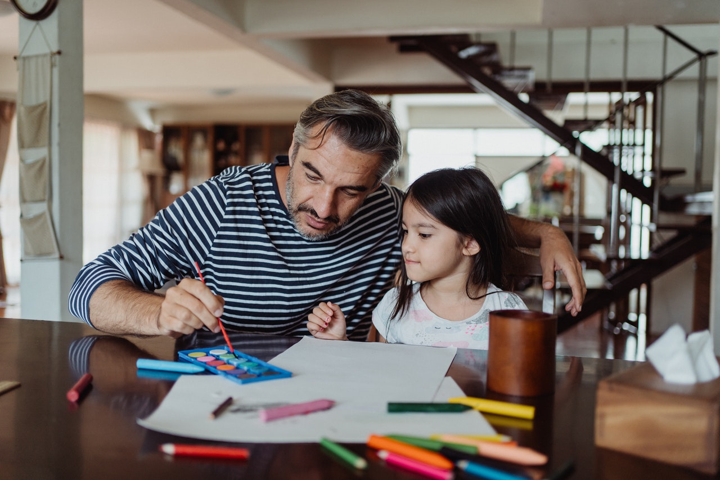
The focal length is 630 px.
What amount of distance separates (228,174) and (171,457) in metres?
1.18

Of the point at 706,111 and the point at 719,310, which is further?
the point at 706,111

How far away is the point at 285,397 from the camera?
2.62 ft

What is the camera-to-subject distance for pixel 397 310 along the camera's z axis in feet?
5.14

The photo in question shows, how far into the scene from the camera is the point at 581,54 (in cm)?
664

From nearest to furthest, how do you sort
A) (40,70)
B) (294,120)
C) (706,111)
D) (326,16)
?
1. (40,70)
2. (326,16)
3. (706,111)
4. (294,120)

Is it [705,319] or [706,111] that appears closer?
[705,319]

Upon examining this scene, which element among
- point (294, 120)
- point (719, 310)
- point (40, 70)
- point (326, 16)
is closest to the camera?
point (40, 70)

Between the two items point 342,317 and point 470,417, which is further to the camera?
point 342,317

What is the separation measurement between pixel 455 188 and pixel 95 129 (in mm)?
8509

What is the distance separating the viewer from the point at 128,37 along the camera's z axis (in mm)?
6211

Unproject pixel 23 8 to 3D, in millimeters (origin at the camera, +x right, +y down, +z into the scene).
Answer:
(-1738, -1195, 3244)

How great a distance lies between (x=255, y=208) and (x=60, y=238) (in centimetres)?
211

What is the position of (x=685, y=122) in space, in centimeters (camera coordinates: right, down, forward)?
(348, -125, 669)

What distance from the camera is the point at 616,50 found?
21.9ft

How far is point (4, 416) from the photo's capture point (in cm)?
76

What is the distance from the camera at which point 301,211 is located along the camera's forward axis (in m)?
1.55

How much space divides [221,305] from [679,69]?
15.7ft

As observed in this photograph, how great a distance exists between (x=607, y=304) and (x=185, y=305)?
4011mm

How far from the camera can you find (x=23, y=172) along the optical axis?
10.7 feet

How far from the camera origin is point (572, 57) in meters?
6.65

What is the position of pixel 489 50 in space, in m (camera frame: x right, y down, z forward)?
(1.10, -1.62, 5.36)

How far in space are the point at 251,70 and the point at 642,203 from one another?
4.20 metres
